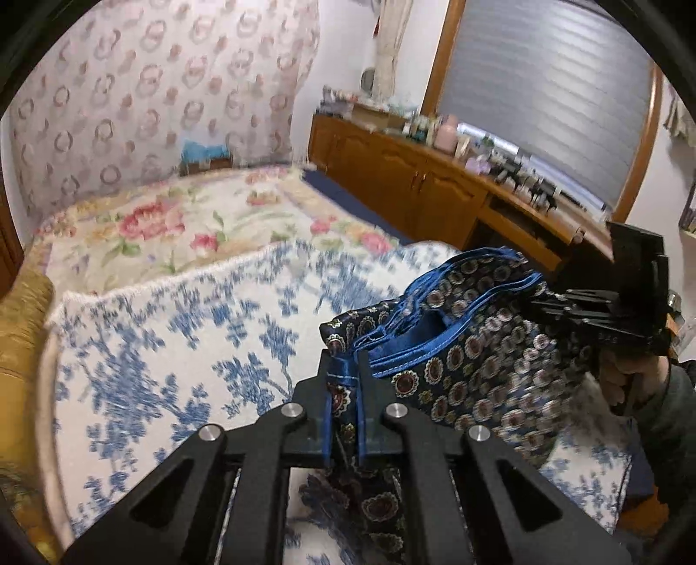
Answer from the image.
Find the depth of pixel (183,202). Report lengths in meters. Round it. 0.85 meters
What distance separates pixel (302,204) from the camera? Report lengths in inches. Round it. 38 inches
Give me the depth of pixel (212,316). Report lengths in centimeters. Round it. 21 centimeters
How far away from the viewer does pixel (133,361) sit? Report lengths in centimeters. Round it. 16 centimeters
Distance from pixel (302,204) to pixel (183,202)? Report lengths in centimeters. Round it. 47 centimeters
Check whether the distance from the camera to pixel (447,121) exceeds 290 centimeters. No
